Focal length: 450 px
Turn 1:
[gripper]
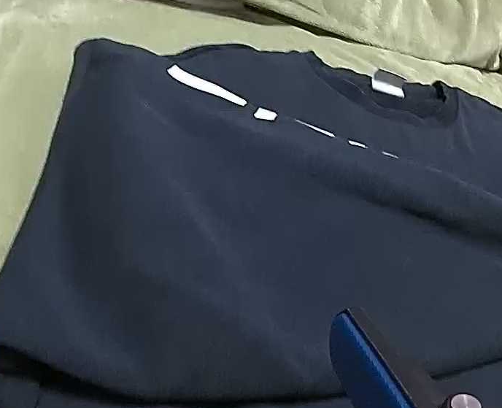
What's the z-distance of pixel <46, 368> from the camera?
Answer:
5.9 inches.
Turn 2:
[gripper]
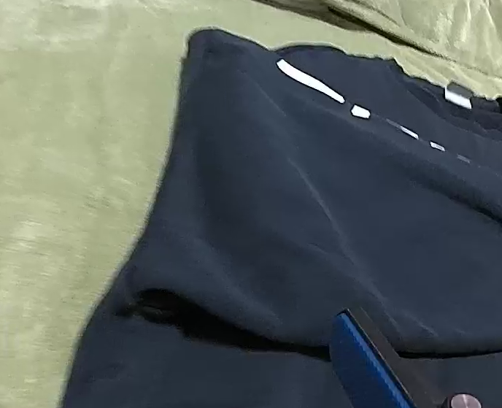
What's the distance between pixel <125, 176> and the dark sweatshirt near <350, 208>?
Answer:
5.3 inches.
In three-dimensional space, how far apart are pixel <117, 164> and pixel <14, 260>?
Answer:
3.5 inches.
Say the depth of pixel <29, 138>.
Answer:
10.2 inches.
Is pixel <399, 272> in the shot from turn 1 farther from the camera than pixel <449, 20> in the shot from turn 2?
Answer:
No.
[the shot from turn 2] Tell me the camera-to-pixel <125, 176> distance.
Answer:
10.1 inches.
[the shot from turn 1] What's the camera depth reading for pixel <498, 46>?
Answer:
21.4 inches.
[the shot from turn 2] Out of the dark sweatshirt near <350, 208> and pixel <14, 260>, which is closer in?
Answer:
Pixel <14, 260>.
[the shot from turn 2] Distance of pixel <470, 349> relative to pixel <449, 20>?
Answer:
18.0 inches.
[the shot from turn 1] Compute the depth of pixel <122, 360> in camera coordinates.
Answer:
6.2 inches.
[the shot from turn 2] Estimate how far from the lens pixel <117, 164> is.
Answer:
10.3 inches.
